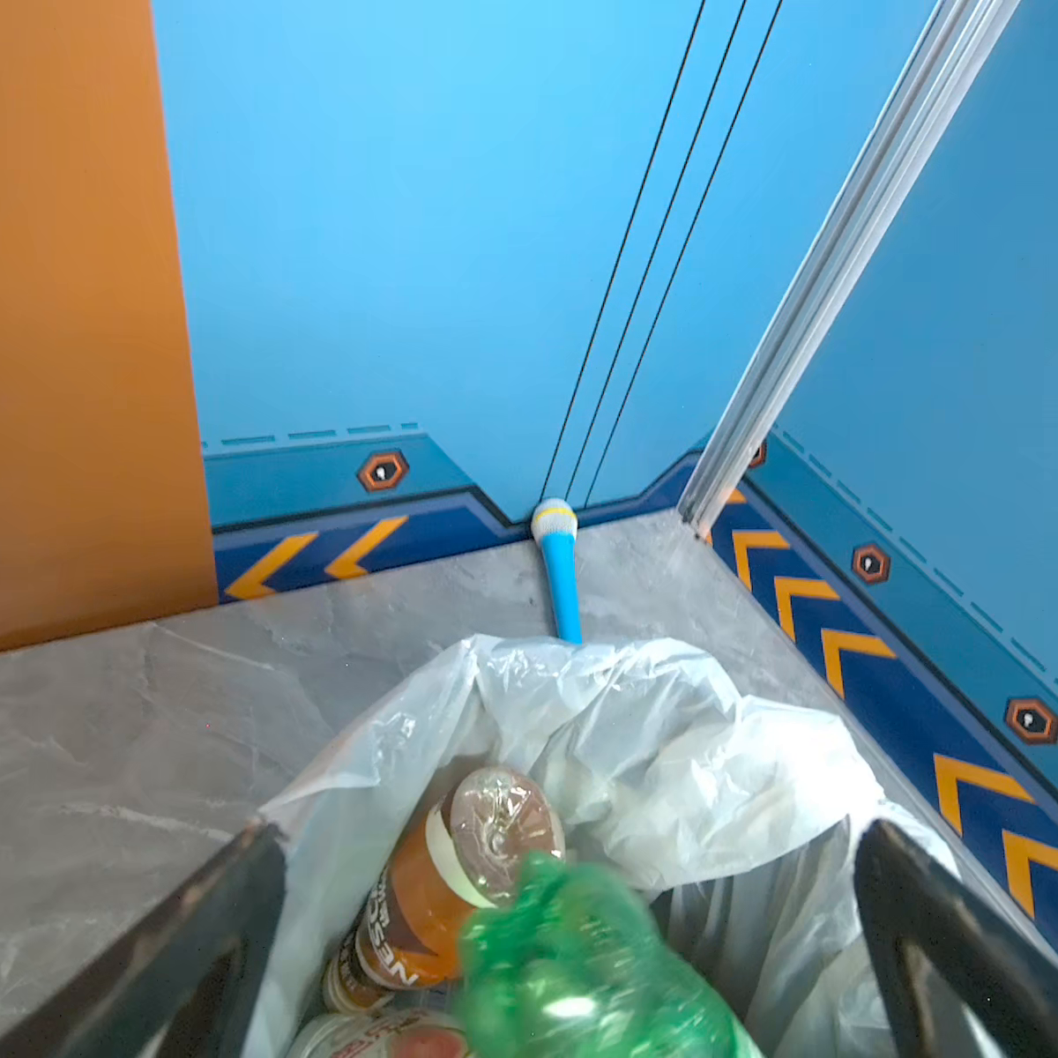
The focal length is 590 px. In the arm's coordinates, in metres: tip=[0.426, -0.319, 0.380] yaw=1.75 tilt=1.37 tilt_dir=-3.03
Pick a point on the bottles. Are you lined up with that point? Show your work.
Bottles: pixel (423, 906)
Where the gripper would land, going straight down: below the picture
Gap right in the picture ≈ -0.004 m
Gap up in the picture ≈ 0.051 m
Picture right, in the arm's axes = (cos(yaw), sin(yaw)) = (cos(1.75), sin(1.75)) = (-0.178, 0.984)
Picture up, in the arm's axes = (-sin(yaw), cos(yaw)) = (-0.984, -0.178)
Move = gap right × picture right + gap up × picture up = -0.004 × (-0.178, 0.984) + 0.051 × (-0.984, -0.178) = (-0.049, -0.013) m
Target = tip + move = (0.426, -0.319) + (-0.049, -0.013) = (0.377, -0.332) m
Distance to move = √((-0.049)² + (-0.013)²) = 0.051 m
Lined up (within 0.02 m)? 0.051 ≥ 0.02, so no
